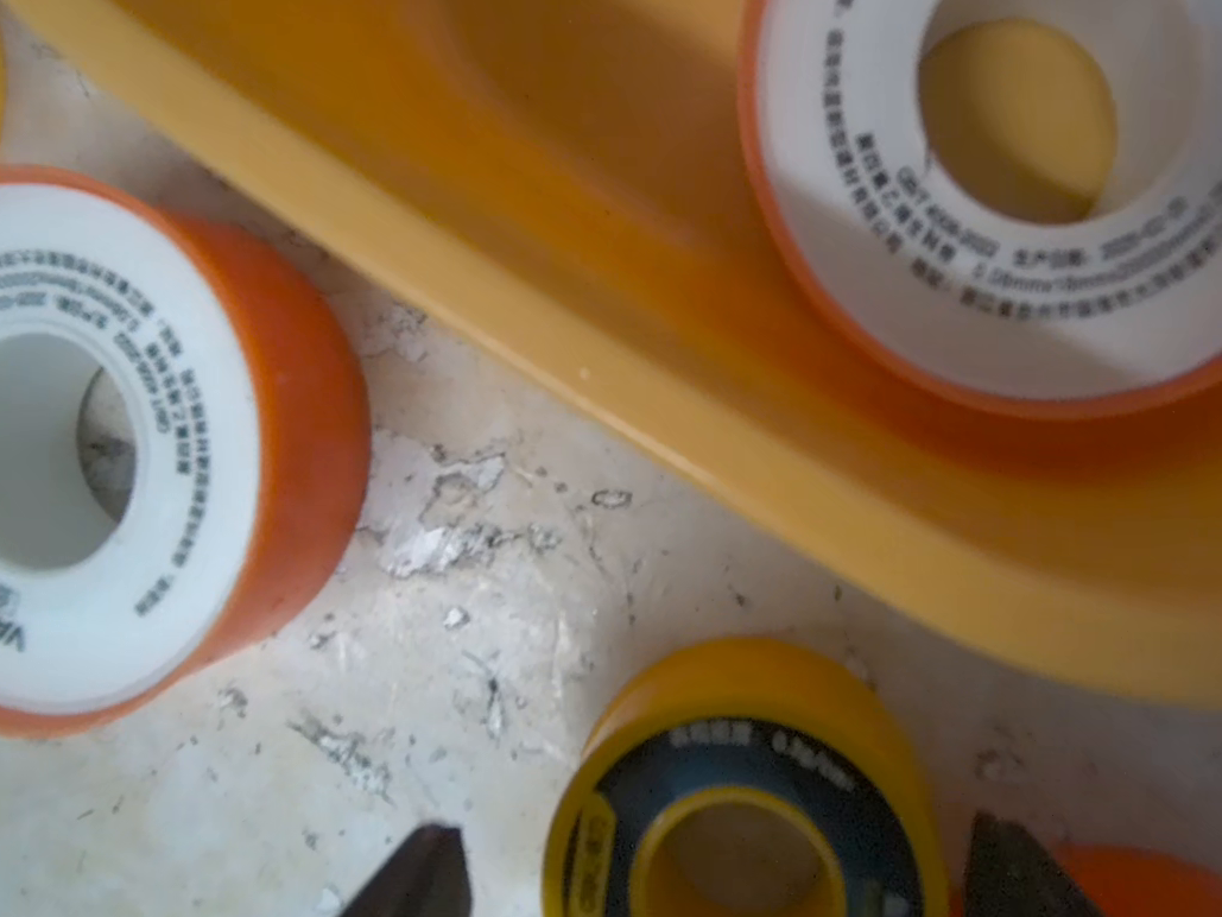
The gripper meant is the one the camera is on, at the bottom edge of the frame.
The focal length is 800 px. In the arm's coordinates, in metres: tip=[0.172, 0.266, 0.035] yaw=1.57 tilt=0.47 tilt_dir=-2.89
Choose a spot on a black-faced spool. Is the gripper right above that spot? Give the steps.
Black-faced spool: at (752, 915)
Where the gripper would land: (700, 835)
Gap right in the picture ≈ 0.006 m
Gap up in the picture ≈ -0.018 m
Picture right, in the arm's axes = (cos(yaw), sin(yaw)) = (cos(1.57), sin(1.57)) = (0.001, 1.000)
Picture up, in the arm's axes = (-sin(yaw), cos(yaw)) = (-1.000, 0.001)
Move = gap right * picture right + gap up * picture up = 0.006 * (0.001, 1.000) + (-0.018) * (-1.000, 0.001) = (0.018, 0.006) m
Goal = tip + move = (0.172, 0.266) + (0.018, 0.006) = (0.190, 0.272) m
Distance to move = sqrt(0.018^2 + 0.006^2) = 0.019 m
Lined up (within 0.02 m)? 0.019 < 0.02, so yes
